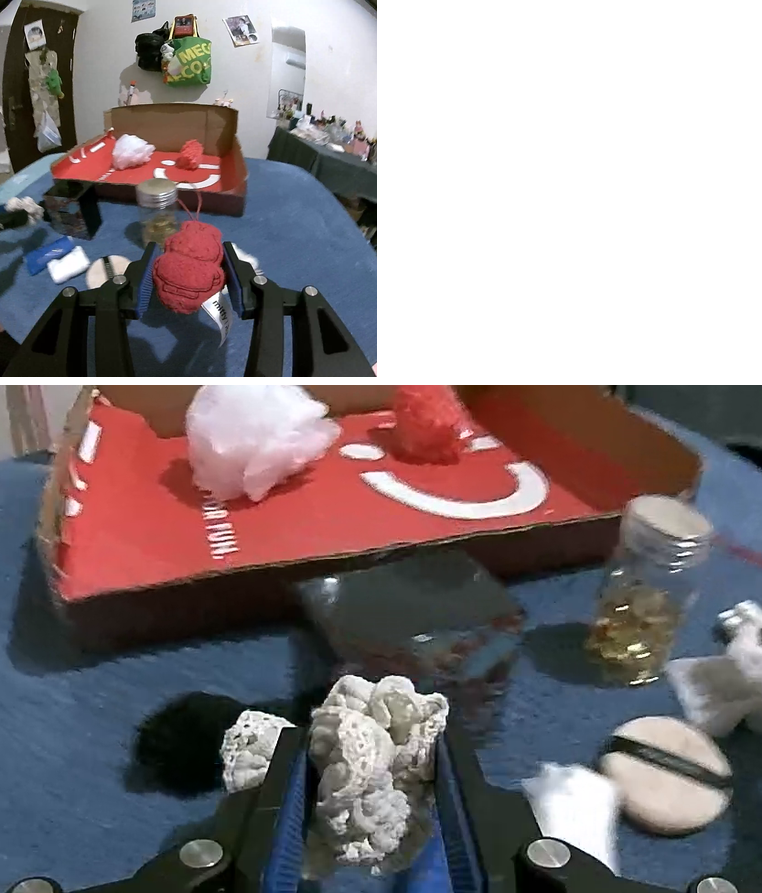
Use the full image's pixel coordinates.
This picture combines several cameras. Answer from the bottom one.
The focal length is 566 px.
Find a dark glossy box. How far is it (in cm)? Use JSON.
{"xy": [422, 622], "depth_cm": 16.6}
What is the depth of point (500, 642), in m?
0.176
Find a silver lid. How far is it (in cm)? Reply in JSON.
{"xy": [671, 518], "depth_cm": 21.0}
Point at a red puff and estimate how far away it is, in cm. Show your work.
Location: (428, 416)
Edge pixels: (393, 417), (470, 417)
Span in the image = 470 - 393 = 77 px
Physical span ≈ 5.7 cm
Depth = focal length · physical span / span in the image = 566 · 5.7 / 77 = 41.9 cm
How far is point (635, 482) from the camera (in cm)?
34.3
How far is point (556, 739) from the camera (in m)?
0.212
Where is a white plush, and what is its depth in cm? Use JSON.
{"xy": [751, 677], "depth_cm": 22.7}
